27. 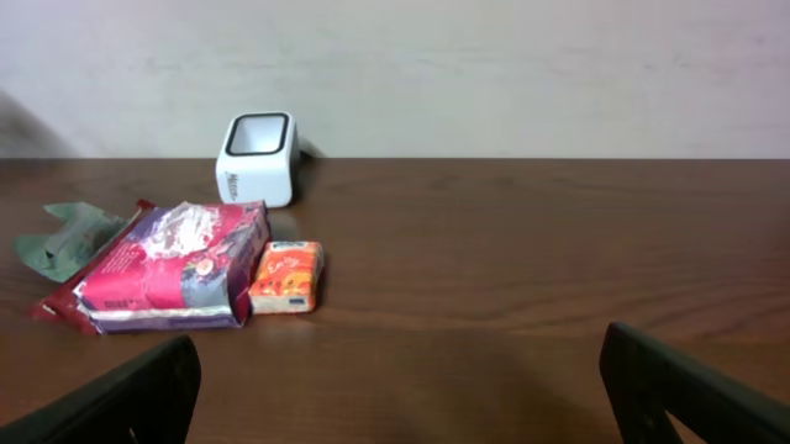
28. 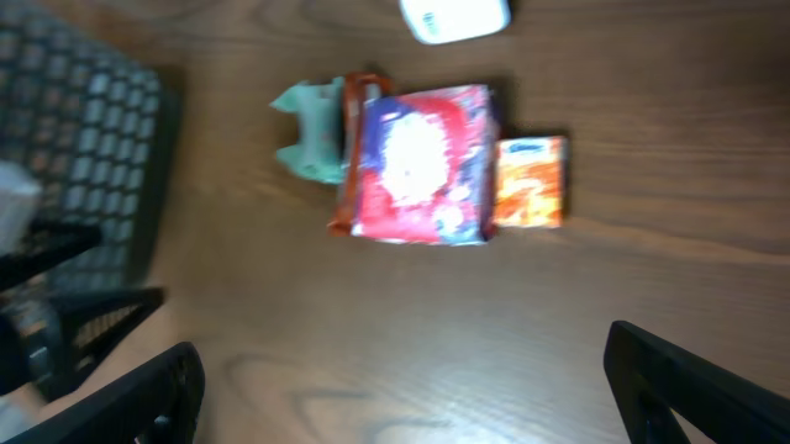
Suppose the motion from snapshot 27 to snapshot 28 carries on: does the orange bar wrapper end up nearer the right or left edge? right
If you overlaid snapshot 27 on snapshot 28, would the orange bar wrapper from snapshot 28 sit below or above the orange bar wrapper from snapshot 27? above
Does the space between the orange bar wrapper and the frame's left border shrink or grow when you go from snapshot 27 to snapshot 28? grow
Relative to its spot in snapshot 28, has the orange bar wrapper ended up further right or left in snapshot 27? left
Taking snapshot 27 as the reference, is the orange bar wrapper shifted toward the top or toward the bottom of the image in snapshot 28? toward the top
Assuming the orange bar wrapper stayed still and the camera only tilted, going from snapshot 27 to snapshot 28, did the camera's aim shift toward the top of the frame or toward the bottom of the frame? toward the bottom of the frame
